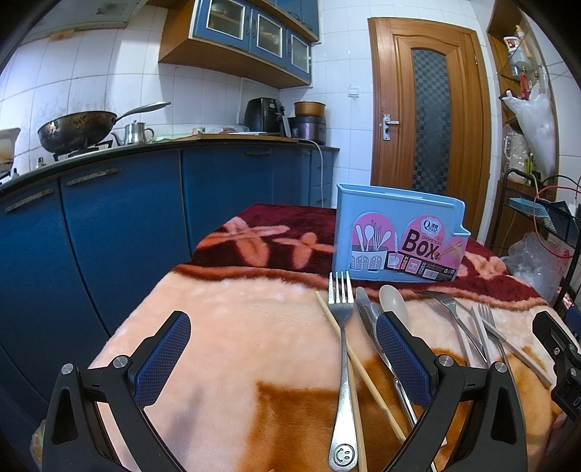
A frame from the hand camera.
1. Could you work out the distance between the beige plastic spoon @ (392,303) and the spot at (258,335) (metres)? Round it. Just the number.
0.13
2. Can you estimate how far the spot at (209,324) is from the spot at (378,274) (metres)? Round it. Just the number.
0.20
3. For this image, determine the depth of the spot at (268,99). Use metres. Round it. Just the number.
1.09
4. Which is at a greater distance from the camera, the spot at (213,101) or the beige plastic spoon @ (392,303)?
spot at (213,101)
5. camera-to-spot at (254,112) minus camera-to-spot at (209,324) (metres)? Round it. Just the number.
0.95
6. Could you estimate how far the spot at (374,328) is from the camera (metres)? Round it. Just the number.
0.17
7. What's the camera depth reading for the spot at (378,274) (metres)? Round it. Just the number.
0.26
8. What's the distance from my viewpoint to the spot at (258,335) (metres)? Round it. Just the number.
0.18
